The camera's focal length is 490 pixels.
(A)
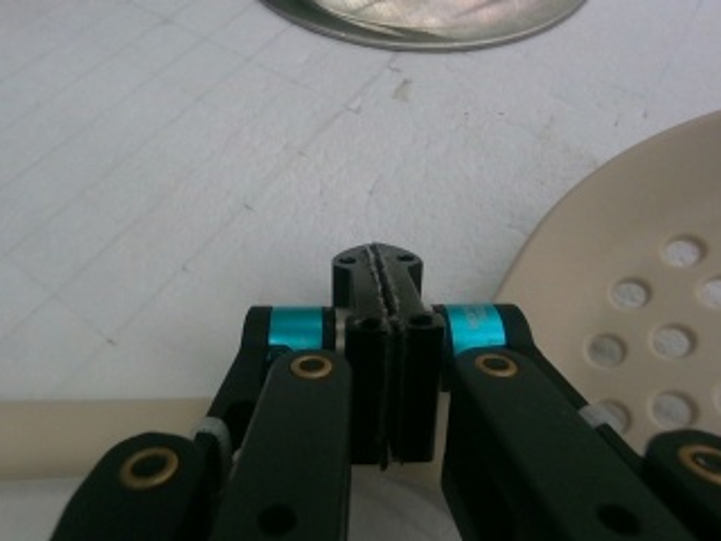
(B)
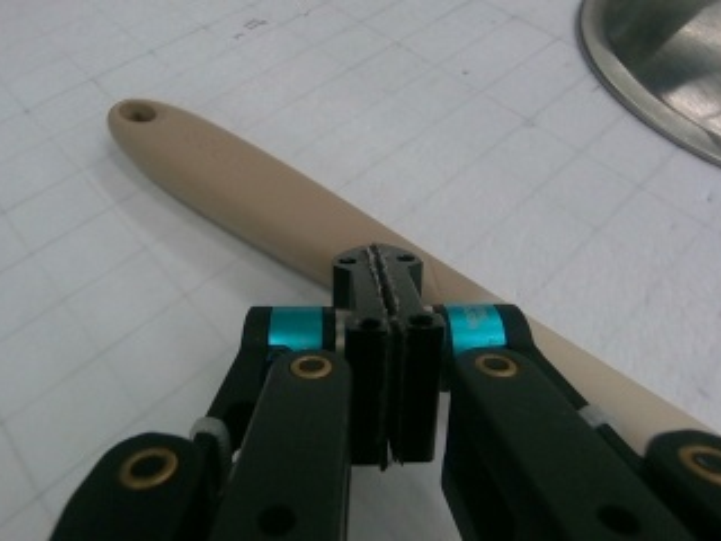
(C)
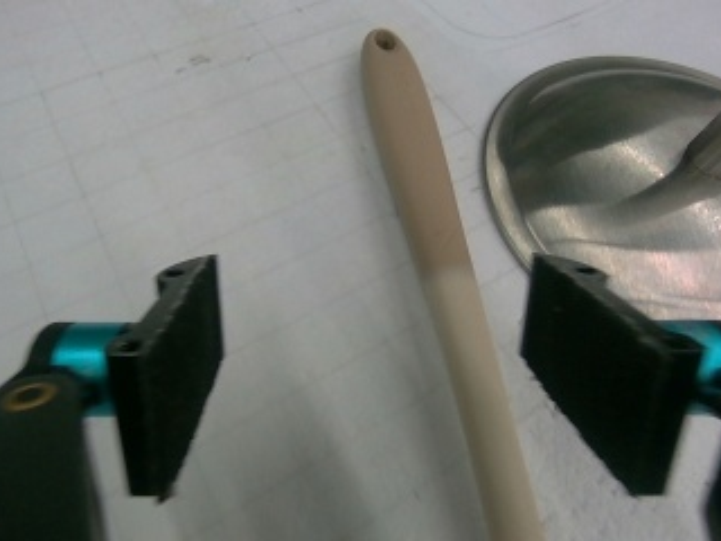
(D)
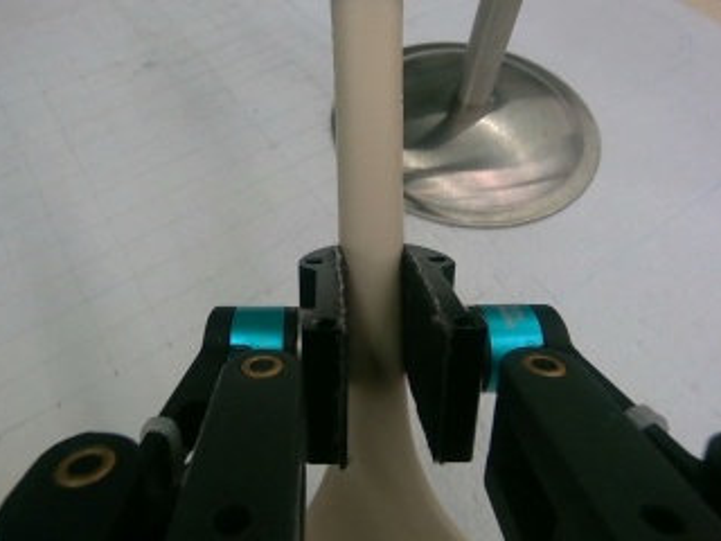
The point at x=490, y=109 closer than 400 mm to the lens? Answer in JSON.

{"answer": true}

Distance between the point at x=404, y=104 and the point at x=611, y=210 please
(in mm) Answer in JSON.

{"answer_mm": 123}

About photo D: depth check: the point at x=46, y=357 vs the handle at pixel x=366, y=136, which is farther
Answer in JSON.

{"answer": "point at x=46, y=357"}

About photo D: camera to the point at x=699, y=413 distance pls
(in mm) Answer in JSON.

{"answer_mm": 200}

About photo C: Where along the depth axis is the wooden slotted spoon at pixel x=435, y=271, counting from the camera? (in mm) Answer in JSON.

{"answer_mm": 162}

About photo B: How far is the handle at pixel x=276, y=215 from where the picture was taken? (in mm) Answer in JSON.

{"answer_mm": 114}

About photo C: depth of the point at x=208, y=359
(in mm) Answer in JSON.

{"answer_mm": 89}

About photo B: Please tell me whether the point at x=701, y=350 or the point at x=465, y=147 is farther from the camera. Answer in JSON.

{"answer": "point at x=465, y=147"}

